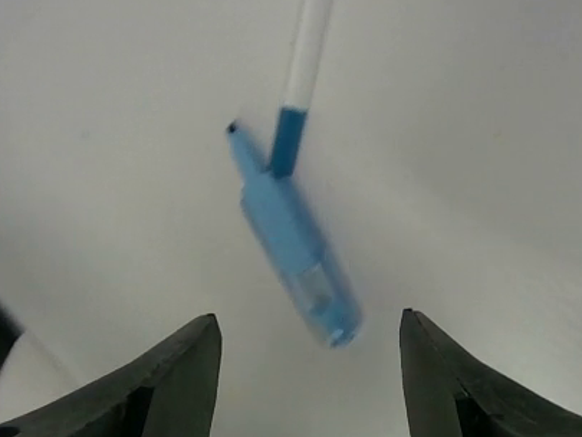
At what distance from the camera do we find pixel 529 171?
227 mm

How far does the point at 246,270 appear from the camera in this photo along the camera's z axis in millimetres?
293

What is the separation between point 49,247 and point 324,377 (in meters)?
0.195

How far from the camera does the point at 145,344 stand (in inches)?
12.86

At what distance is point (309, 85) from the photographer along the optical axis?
0.890ft

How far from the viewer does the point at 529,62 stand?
0.740ft

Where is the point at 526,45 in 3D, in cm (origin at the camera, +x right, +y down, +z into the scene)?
(9.5, -7.0, 22.6)

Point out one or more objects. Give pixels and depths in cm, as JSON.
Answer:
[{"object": "light-blue marker", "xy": [299, 256], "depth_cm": 26.6}]

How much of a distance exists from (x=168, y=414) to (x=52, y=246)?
0.939 feet

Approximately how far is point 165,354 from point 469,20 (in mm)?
192

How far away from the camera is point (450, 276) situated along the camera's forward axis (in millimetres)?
244

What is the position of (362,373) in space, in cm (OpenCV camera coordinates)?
(3.4, 7.3, 26.5)

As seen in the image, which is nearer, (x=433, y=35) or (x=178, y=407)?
(x=178, y=407)

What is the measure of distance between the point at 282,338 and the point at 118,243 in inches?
4.55

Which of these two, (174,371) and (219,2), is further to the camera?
(219,2)

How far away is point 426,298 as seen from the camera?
249mm

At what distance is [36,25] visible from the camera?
0.354m

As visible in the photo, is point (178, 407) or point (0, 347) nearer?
point (178, 407)
